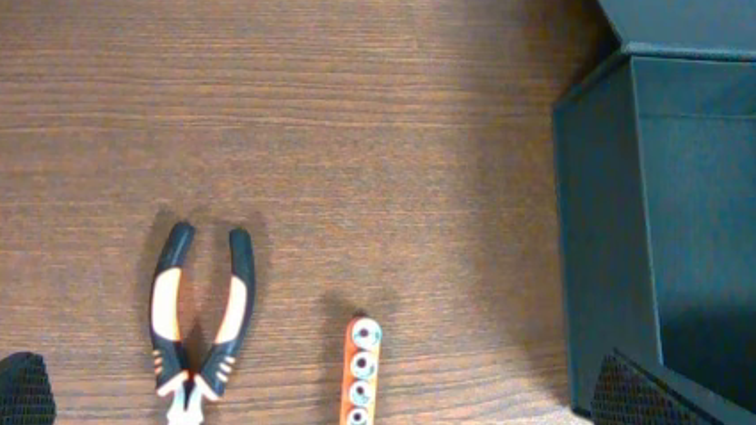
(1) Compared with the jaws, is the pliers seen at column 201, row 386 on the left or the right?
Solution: left
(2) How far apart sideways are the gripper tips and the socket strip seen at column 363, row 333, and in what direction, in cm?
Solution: 2.0cm to the right
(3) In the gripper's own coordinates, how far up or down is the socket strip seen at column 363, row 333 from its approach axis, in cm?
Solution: 13.9cm down
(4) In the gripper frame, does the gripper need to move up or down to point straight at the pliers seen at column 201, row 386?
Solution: down
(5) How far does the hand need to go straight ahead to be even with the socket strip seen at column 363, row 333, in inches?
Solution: roughly 6.7in
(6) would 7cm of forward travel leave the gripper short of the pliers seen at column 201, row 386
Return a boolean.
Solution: true
